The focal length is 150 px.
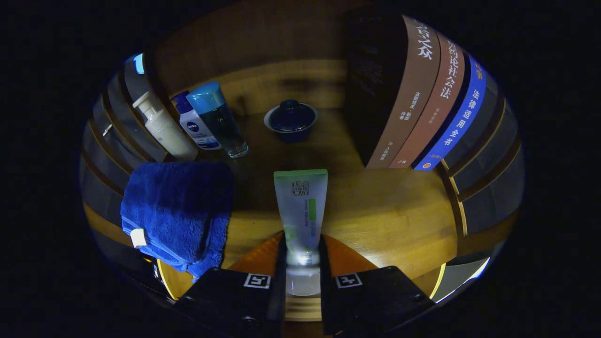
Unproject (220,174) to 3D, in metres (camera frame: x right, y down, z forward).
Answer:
(-0.097, -0.001, 0.159)

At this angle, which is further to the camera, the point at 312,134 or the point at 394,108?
the point at 312,134

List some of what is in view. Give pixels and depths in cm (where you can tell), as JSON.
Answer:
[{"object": "green-capped tube", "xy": [301, 211]}, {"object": "lidded blue bowl", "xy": [290, 120], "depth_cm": 18.7}, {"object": "folded blue towel", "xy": [176, 211], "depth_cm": 11.3}, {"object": "wooden countertop", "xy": [394, 216], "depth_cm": 16.2}]

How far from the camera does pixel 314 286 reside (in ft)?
0.404

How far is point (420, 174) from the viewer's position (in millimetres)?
189

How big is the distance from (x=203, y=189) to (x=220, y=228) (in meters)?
0.057

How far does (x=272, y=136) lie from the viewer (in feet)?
0.805

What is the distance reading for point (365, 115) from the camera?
0.176 m

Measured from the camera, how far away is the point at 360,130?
0.666 feet

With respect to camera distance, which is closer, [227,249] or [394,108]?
[394,108]

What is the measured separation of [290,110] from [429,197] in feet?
0.798

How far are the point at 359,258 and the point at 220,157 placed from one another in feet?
0.825

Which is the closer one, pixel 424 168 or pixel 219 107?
pixel 219 107

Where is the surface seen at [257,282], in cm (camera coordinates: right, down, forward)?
(-2.4, 6.2, 5.7)

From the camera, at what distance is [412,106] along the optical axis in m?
0.099

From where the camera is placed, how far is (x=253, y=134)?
0.251 metres

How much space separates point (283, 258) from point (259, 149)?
0.186 metres

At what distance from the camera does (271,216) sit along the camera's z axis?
174 mm
